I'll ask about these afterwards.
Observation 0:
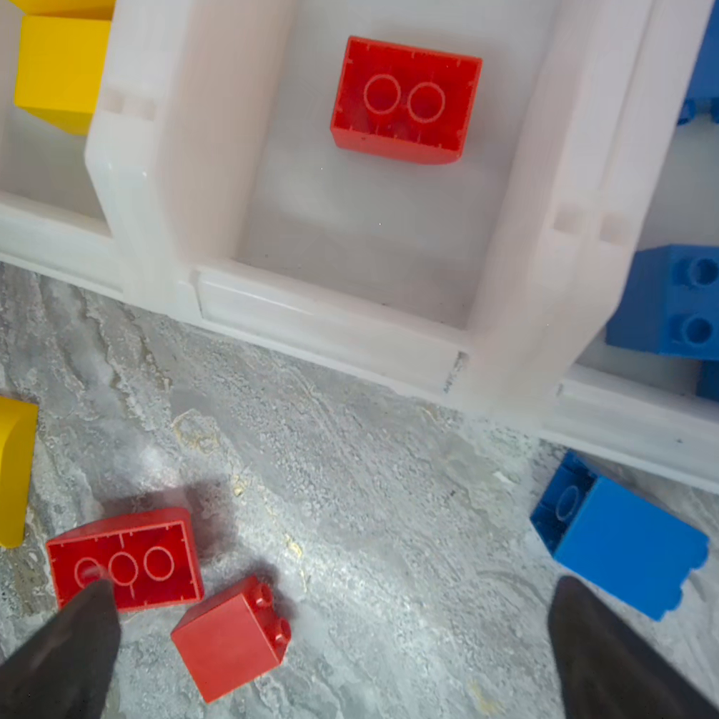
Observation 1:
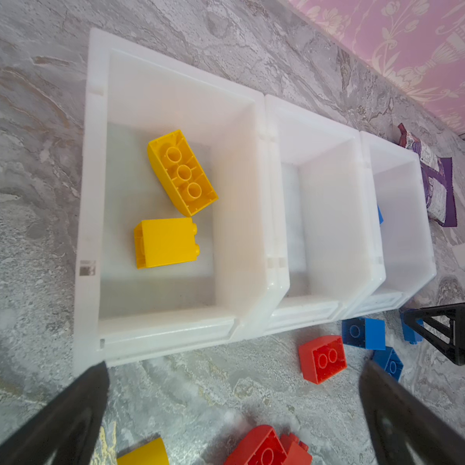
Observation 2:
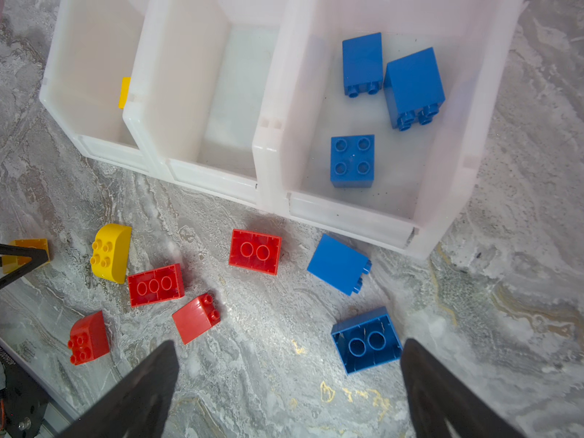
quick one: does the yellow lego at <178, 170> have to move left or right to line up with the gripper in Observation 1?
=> right
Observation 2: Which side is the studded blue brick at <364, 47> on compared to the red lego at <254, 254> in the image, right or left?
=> right
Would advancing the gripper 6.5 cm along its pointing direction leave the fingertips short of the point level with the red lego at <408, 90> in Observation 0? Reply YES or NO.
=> YES
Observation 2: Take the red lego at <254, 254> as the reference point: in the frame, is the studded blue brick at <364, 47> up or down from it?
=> up
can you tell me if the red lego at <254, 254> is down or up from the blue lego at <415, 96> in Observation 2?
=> down
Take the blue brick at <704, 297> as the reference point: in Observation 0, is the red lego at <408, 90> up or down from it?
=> up
